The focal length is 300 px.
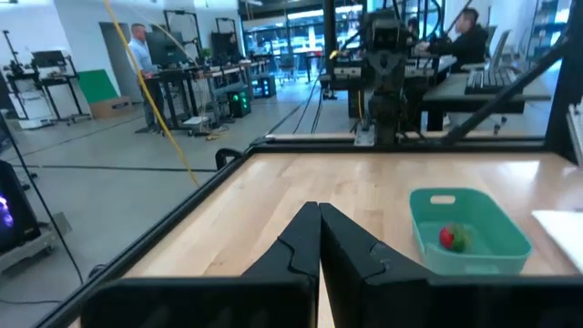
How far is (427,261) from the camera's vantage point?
1.086 ft

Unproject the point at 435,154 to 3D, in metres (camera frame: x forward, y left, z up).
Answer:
(0.707, -0.342, 0.030)

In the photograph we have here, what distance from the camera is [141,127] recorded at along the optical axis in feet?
17.13

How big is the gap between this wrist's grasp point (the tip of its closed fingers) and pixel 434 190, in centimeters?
37.6

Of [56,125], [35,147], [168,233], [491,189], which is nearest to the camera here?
[168,233]

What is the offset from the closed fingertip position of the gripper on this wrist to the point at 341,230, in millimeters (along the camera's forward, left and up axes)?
(-27, -3, 1)

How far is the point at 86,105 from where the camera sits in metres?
5.99

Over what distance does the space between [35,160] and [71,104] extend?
242.8 centimetres

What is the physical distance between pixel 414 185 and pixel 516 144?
0.32 meters

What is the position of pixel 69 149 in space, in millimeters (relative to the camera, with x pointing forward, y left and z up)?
(4369, 3358, 256)

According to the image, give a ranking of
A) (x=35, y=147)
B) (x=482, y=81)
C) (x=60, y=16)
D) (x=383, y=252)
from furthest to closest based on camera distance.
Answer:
(x=60, y=16)
(x=35, y=147)
(x=482, y=81)
(x=383, y=252)

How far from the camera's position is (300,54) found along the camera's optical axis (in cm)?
529.3

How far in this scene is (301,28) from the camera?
5.14 m

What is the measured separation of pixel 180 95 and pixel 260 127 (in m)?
1.60

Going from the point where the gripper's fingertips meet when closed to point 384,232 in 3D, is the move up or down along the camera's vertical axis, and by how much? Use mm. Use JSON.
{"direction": "down", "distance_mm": 80}

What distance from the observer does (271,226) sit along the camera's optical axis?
1.601 feet

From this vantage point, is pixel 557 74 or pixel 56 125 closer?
pixel 557 74

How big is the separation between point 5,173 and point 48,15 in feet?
16.99

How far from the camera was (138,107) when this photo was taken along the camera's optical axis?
646.6 centimetres

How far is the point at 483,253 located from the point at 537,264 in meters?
0.06

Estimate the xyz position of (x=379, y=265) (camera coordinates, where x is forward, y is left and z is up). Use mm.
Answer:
(63, -18, -21)

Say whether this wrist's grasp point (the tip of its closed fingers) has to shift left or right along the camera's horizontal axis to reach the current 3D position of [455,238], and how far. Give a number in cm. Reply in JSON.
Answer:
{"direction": "right", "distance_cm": 20.0}

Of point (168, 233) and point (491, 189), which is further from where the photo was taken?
point (491, 189)

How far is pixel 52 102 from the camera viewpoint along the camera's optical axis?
5608mm

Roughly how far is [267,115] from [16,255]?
150.36 inches

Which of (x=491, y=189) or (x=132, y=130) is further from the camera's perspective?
(x=132, y=130)

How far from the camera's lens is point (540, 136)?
0.72m
